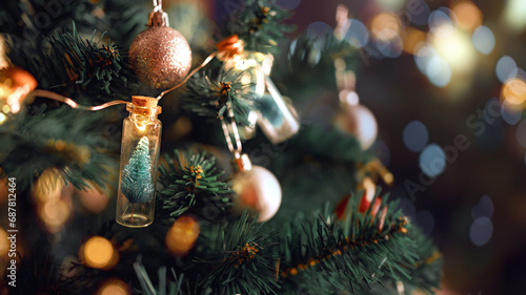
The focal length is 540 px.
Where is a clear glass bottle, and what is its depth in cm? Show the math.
Pixel: (139, 163)
Edge pixels: (134, 227), (144, 97)
Size in pixels = √((144 - 134)² + (227 - 97)²) = 130 px
Physical size ≈ 5.0 cm
Depth = focal length · physical size / size in pixels = 540 · 5.0 / 130 = 20.8 cm
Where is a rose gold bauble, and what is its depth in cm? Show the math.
Pixel: (160, 56)
Edge pixels: (150, 15), (168, 87)
Size in pixels = √((168 - 150)² + (87 - 15)²) = 74 px
Physical size ≈ 2.9 cm
Depth = focal length · physical size / size in pixels = 540 · 2.9 / 74 = 21.2 cm
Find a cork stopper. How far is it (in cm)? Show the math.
Pixel: (144, 105)
Edge pixels: (127, 104), (161, 108)
Size in pixels = √((161 - 127)² + (108 - 104)²) = 34 px
Physical size ≈ 1.3 cm
Depth = focal length · physical size / size in pixels = 540 · 1.3 / 34 = 20.6 cm
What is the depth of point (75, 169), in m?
0.210
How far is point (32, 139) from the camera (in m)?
0.199
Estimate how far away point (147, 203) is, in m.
0.209
